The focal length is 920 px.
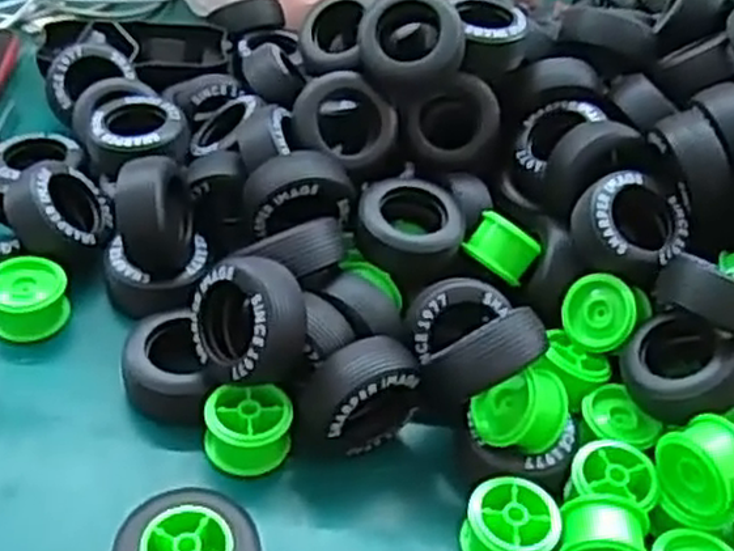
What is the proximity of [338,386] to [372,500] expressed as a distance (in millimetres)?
62

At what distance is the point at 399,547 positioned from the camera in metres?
0.353

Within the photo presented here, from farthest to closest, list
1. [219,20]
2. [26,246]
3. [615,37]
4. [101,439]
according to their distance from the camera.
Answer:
1. [219,20]
2. [615,37]
3. [26,246]
4. [101,439]

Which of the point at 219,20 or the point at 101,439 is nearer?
the point at 101,439

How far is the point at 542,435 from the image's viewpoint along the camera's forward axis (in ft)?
1.176

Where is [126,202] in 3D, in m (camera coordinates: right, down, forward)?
(-0.103, -0.031, 0.395)

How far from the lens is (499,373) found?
0.365 m

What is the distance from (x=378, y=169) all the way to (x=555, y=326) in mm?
115

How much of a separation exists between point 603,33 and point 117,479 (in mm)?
321

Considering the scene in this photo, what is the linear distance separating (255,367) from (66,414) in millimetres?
92

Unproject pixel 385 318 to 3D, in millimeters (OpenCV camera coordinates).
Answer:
(8, 18, 385)

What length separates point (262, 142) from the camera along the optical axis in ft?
1.394

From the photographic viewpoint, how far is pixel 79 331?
423 millimetres

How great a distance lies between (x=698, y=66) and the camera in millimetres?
459

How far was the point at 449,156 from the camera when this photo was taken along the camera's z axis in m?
0.460

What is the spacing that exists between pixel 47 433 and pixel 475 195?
0.723ft

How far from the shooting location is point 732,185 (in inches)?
15.64

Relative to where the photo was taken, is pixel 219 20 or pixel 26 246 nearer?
pixel 26 246

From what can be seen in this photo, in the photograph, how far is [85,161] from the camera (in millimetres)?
482

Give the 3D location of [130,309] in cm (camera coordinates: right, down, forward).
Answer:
(-10.8, 1.5, 42.3)

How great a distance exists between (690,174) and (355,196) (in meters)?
0.148

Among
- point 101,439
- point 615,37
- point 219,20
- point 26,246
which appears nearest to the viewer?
point 101,439

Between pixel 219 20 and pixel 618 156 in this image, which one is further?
pixel 219 20
